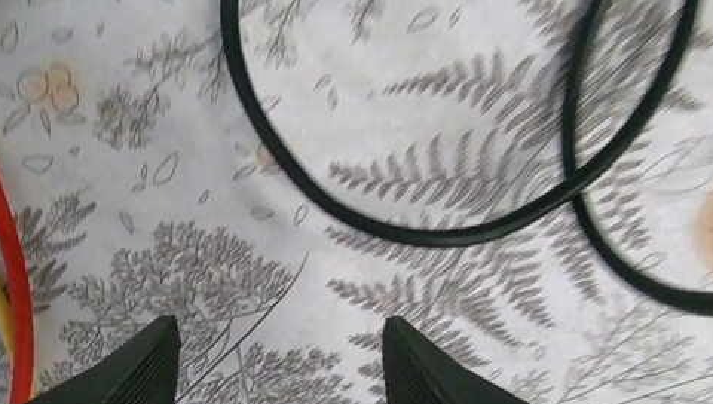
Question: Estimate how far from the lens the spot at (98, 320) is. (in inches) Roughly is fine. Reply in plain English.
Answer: The spot at (98, 320) has a depth from the camera of 8 in.

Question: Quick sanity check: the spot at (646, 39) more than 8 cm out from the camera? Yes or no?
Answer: yes

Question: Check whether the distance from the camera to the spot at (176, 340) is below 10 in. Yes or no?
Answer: yes

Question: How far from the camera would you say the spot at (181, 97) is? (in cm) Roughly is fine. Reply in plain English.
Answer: In camera coordinates, the spot at (181, 97) has a depth of 19 cm.

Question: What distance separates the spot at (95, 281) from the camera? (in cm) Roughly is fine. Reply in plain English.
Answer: The camera sees the spot at (95, 281) at a depth of 20 cm.

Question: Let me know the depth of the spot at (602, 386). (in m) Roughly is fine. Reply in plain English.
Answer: Looking through the camera, the spot at (602, 386) is about 0.23 m away.

